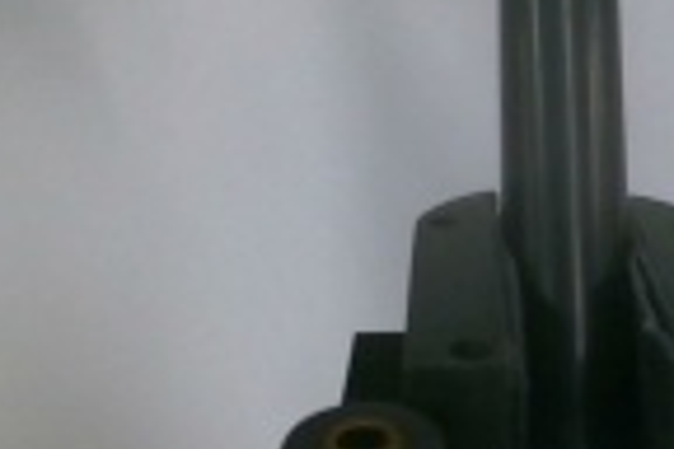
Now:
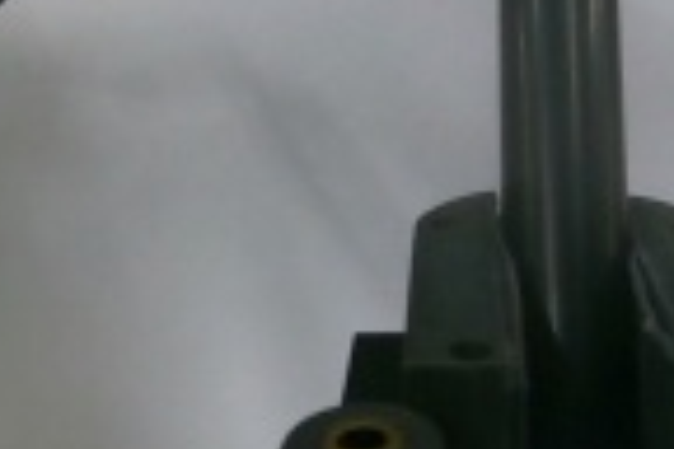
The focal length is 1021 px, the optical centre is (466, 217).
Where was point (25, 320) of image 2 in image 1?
out of view
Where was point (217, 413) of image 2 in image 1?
[194, 92]
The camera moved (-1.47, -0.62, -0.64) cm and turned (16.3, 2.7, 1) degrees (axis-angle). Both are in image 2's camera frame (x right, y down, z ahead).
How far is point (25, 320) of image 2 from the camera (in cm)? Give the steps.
Same point in image 1: out of view, so can't triangulate
Depth by eye ≈ 24.9 cm
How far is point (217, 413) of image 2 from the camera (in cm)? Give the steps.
Same point in image 1: (194, 92)
Lens distortion: small
Corrected for the turn = (194, 92) rotated by (-16.3, -2.7, -1) degrees = (140, 390)
Disparity in x = 140 − 217 = -77 px
Pixels from centre = 140 − 466 = -326 px
Depth = (focal length × move right − pixels from centre × move ahead) / disparity = (1021 × (-1.47) − (-326) × (-0.64)) / (-77) = (-1500.87 − 208.64) / (-77) = -1709.51 / (-77) = 22.2 cm
